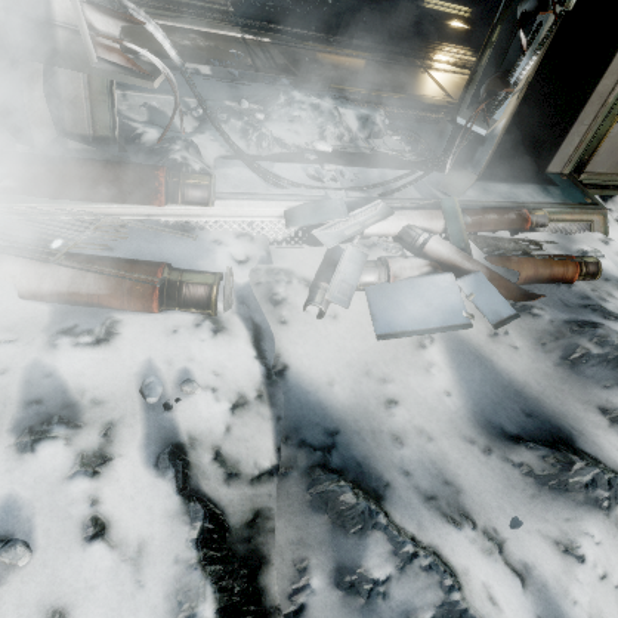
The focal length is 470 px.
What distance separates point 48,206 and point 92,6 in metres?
1.39

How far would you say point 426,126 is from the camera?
5.88m

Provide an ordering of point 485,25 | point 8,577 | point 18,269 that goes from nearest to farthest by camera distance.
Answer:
1. point 8,577
2. point 18,269
3. point 485,25

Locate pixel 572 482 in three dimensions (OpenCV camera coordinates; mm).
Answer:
(1667, 1082, 2898)

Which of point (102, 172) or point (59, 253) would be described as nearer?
point (59, 253)

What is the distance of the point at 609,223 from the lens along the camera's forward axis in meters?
5.73

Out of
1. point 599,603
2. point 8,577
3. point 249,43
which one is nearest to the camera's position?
point 8,577

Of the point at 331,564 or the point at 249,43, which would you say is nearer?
the point at 331,564

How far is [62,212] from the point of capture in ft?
11.9

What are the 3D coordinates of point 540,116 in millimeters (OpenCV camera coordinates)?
(2665, -2226, 4994)

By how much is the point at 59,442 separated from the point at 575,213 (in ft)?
17.8

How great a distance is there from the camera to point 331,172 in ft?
15.1

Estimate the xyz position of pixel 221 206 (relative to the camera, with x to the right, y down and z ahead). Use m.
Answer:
(-0.70, -0.87, 3.96)

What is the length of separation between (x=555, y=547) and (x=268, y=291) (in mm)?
2529

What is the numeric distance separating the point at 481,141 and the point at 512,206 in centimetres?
79

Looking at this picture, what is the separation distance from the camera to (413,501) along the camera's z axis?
2852 mm

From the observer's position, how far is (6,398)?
2.66 meters

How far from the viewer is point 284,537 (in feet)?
9.18

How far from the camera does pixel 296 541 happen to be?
2765mm

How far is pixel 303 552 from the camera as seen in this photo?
2720 mm

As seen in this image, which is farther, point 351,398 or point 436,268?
point 436,268

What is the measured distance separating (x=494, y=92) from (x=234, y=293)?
3.32m

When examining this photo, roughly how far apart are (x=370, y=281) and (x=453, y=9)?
10409 millimetres
